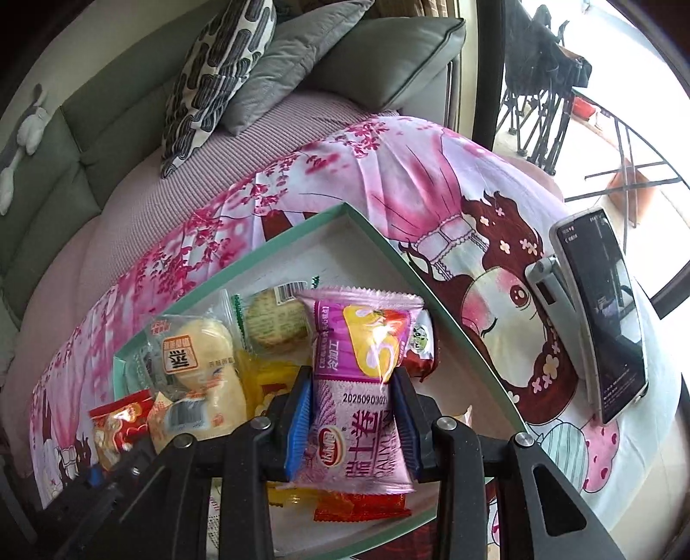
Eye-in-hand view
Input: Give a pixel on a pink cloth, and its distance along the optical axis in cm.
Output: (431, 172), 25.1 centimetres
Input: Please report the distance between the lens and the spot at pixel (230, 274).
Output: 20.8 centimetres
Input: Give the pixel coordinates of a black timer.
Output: This photo doesn't show any black timer.
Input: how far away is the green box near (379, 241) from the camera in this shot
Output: 19.4 centimetres
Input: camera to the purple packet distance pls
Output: 10.0 centimetres
